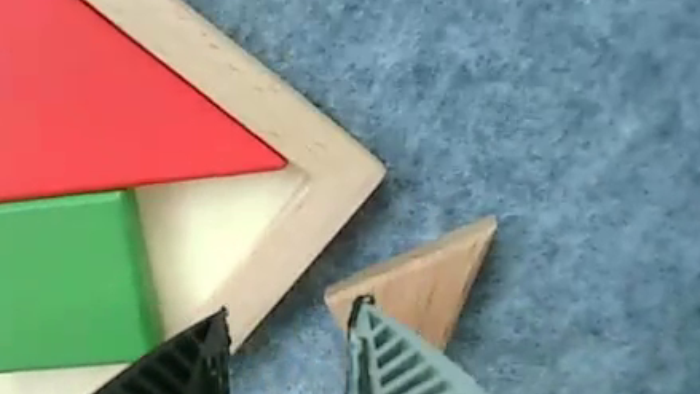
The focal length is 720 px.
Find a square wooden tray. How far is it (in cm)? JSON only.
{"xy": [308, 187], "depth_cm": 13.0}
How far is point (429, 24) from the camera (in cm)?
12.8
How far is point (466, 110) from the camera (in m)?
0.132
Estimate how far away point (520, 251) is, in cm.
14.0
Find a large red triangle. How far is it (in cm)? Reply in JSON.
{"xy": [31, 55], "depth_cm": 12.6}
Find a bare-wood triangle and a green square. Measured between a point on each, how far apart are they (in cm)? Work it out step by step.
Bare-wood triangle: pixel (420, 284), depth ~ 13.3 cm
Green square: pixel (53, 278), depth ~ 13.9 cm
Offset across the image ~ 7.0 cm
Depth offset = 13.9 - 13.3 = 0.6 cm
Straight-line distance = sqrt(offset across the image**2 + depth offset**2) = sqrt(7.0**2 + 0.6**2) = 7.0 cm
